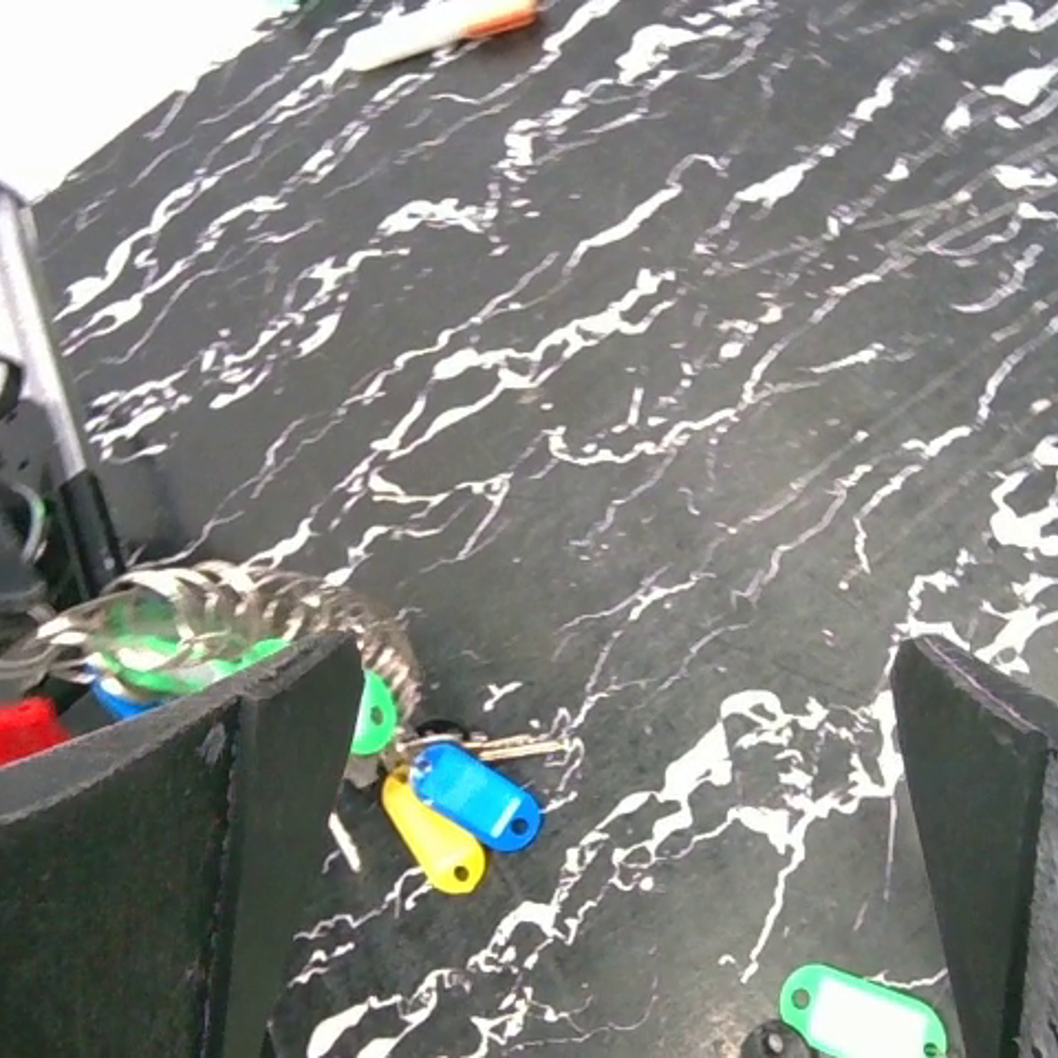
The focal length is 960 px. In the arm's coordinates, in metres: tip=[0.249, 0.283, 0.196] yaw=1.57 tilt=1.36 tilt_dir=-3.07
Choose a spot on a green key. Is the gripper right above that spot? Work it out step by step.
Green key: at (823, 990)
Where the gripper would land: (831, 840)
Error right in the image ≈ -0.006 m
Error up in the image ≈ -0.043 m
Image right, in the arm's axes = (cos(yaw), sin(yaw)) = (cos(1.57), sin(1.57)) = (0.001, 1.000)
Image up, in the arm's axes = (-sin(yaw), cos(yaw)) = (-1.000, 0.001)
Move = error right × image right + error up × image up = -0.006 × (0.001, 1.000) + (-0.043) × (-1.000, 0.001) = (0.043, -0.006) m
Target = tip + move = (0.249, 0.283) + (0.043, -0.006) = (0.292, 0.277) m
Length of the move = √(0.043² + (-0.006)²) = 0.043 m
Lined up (within 0.02 m)? 0.043 ≥ 0.02, so no
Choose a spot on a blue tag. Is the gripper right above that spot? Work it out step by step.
Blue tag: at (459, 783)
Where the gripper would land: (831, 840)
Error right in the image ≈ -0.120 m
Error up in the image ≈ 0.023 m
Image right, in the arm's axes = (cos(yaw), sin(yaw)) = (cos(1.57), sin(1.57)) = (0.001, 1.000)
Image up, in the arm's axes = (-sin(yaw), cos(yaw)) = (-1.000, 0.001)
Move = error right × image right + error up × image up = -0.120 × (0.001, 1.000) + 0.023 × (-1.000, 0.001) = (-0.023, -0.120) m
Target = tip + move = (0.249, 0.283) + (-0.023, -0.120) = (0.226, 0.163) m
Length of the move = √((-0.023)² + (-0.120)²) = 0.122 m
Lined up (within 0.02 m)? 0.122 ≥ 0.02, so no
